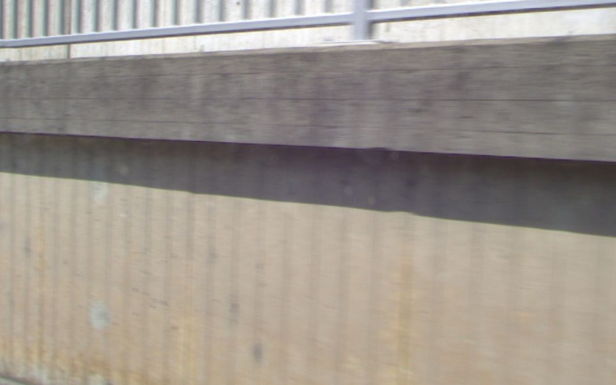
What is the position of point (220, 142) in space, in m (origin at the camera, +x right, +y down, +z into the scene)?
(-0.33, -0.19, 2.52)

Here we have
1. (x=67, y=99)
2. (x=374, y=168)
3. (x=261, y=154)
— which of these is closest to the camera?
(x=374, y=168)

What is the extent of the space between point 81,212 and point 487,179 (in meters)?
1.97

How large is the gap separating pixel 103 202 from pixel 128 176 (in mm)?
213

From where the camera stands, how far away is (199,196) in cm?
274

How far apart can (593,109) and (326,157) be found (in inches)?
37.3

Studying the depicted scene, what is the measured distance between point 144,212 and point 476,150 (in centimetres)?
156

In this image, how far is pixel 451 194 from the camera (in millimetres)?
2139

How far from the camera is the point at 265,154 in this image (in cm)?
253

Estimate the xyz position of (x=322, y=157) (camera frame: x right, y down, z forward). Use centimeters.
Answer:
(6, -12, 239)

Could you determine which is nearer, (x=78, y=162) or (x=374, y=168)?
(x=374, y=168)

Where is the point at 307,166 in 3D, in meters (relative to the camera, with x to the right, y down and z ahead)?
(0.00, -0.09, 2.43)

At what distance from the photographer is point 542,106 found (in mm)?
1866

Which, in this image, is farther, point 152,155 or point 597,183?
point 152,155

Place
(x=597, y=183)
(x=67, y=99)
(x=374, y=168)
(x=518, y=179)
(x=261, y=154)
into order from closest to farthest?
1. (x=597, y=183)
2. (x=518, y=179)
3. (x=374, y=168)
4. (x=261, y=154)
5. (x=67, y=99)

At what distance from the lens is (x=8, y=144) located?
3.45 m

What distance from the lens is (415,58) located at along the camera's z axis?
206 cm

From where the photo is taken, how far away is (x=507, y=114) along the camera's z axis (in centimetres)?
193

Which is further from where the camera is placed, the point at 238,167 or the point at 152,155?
the point at 152,155

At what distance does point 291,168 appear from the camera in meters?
2.48

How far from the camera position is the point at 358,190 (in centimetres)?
234

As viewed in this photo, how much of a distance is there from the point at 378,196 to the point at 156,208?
1.08m

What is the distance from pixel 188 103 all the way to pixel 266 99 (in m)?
0.38
